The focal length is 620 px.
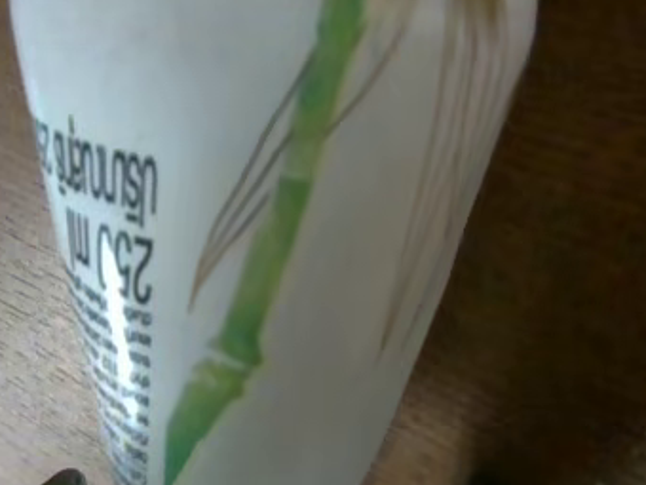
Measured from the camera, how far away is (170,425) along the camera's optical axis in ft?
0.233

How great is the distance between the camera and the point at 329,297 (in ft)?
0.223

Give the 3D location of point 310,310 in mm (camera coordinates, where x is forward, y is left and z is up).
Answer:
(68, 1, -8)

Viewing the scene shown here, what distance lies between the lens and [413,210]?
6.8cm

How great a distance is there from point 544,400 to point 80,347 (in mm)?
97

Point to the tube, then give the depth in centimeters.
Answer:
(263, 263), 6.4 centimeters

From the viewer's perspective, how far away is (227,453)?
7.3 cm

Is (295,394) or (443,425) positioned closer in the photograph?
(295,394)

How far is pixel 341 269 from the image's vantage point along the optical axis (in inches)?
2.63

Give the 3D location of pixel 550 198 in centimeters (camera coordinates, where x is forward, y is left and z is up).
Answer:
(8.0, -2.8, 0.5)

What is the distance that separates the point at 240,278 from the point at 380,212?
0.016 m

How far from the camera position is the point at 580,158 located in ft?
0.254

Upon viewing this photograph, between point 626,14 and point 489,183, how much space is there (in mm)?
24

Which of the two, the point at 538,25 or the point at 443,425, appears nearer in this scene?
the point at 538,25

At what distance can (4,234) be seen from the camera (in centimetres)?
13.5

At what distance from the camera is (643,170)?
2.94 inches

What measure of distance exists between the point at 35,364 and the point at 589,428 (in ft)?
0.399
